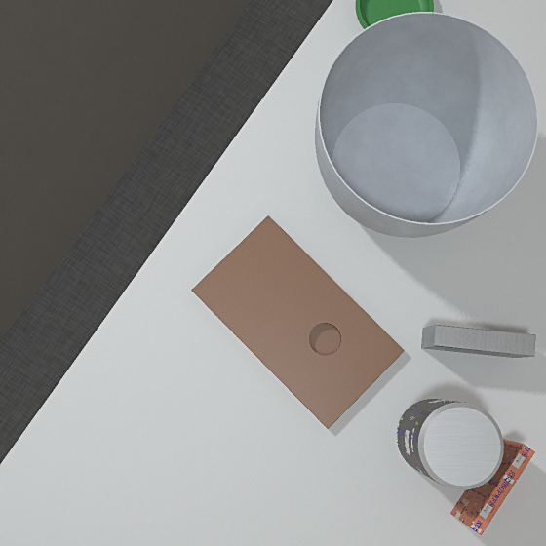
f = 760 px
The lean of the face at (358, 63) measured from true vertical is 6°.
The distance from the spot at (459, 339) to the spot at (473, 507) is 154 millimetres.
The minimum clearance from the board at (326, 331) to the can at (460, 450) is 42 millimetres.
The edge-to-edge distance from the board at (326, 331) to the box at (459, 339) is 19 millimetres.
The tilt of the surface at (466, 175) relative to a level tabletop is 66°.
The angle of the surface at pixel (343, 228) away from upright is 90°.
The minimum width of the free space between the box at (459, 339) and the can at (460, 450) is 49 millimetres.
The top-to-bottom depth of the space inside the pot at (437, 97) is 149 millimetres.
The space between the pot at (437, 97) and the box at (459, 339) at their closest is 83 millimetres.
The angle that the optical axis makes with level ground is 82°.
